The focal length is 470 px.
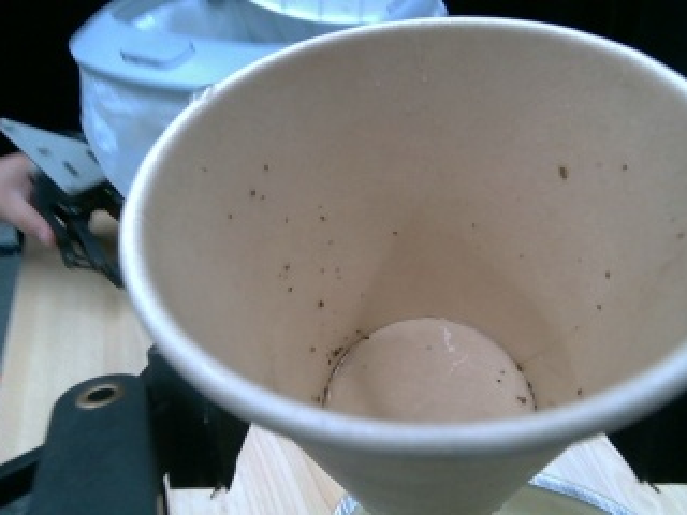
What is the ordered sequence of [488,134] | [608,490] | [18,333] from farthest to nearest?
[18,333]
[608,490]
[488,134]

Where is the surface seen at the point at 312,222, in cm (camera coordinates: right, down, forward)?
(-0.7, -0.8, 10.9)

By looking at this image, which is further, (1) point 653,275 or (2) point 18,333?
(2) point 18,333

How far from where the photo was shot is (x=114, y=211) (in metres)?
0.46

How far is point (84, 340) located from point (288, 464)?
0.23 m

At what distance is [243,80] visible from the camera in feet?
0.27

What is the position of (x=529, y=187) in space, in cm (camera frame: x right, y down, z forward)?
(4.0, -1.5, 9.9)

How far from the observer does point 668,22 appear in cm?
135.3

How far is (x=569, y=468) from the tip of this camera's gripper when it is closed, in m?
0.28

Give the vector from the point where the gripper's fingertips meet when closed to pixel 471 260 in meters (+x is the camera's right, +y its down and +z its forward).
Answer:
(0.021, -0.008, 0.020)

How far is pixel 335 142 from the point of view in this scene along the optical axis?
99 millimetres

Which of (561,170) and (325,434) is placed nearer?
(325,434)

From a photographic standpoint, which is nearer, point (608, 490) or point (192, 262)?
point (192, 262)

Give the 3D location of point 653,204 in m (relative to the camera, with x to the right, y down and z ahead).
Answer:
(0.051, -0.009, 0.073)

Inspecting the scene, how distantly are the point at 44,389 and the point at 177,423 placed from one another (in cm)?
40.0

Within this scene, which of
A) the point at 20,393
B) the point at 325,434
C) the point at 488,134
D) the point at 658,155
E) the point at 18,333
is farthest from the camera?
the point at 18,333

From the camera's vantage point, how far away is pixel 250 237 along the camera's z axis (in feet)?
0.30

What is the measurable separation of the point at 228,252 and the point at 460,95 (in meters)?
0.06

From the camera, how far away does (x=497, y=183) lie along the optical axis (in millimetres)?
106

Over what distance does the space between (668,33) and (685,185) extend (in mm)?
1746

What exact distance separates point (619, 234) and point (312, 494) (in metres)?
0.29

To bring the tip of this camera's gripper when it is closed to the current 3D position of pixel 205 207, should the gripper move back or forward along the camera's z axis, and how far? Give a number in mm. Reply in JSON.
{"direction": "back", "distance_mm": 31}

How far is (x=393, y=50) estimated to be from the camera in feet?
0.30

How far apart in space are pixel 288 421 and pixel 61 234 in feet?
1.51

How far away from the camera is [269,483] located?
32.3 cm

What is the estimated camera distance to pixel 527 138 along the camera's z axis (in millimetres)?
92

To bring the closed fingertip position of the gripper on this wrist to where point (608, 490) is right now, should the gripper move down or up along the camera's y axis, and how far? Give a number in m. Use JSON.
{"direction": "down", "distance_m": 0.147}
